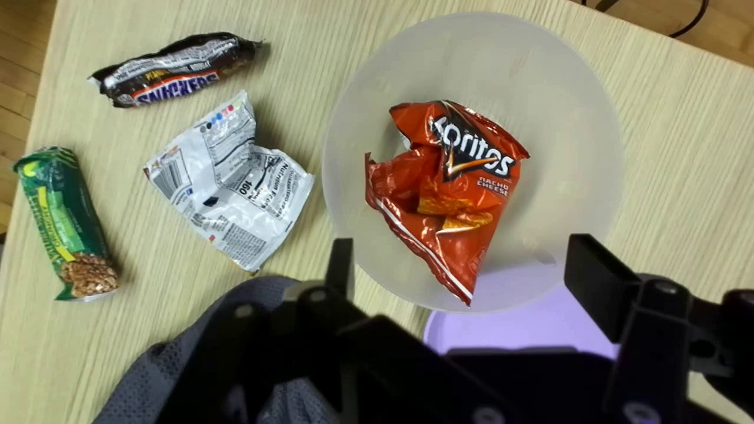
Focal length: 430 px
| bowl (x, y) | (565, 118) |
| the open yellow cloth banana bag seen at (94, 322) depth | Not visible |
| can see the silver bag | Yes |
